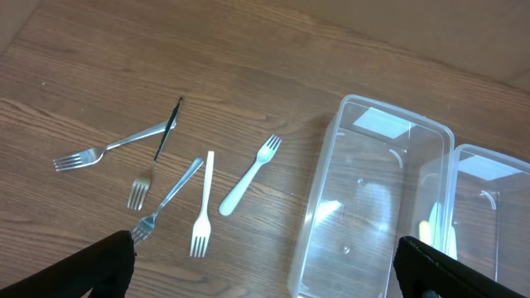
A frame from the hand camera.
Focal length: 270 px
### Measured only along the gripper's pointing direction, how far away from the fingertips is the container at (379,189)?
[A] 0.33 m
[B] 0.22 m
A

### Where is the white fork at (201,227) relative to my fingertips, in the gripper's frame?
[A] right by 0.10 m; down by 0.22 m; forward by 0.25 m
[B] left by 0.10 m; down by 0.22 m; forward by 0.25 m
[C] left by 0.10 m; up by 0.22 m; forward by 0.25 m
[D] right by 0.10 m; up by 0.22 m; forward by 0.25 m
B

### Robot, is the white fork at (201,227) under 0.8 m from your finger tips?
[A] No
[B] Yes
B

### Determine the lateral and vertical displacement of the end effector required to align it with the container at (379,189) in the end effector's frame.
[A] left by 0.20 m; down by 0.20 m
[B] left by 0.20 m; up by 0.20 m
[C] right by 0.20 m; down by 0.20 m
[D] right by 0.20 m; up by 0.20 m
C

